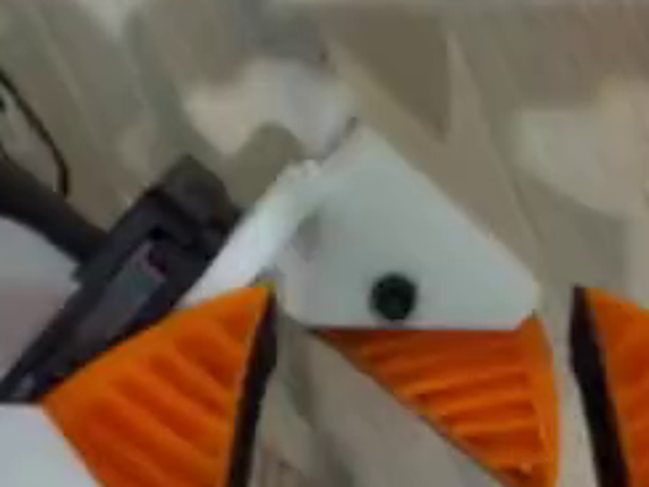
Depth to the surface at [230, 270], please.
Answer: Depth: 19.1 cm.
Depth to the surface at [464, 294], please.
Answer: Depth: 20.8 cm.
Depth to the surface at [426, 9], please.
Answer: Depth: 36.9 cm.
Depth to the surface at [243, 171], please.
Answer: Depth: 38.8 cm.
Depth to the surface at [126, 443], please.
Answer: Depth: 14.2 cm.
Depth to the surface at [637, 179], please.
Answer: Depth: 37.6 cm.
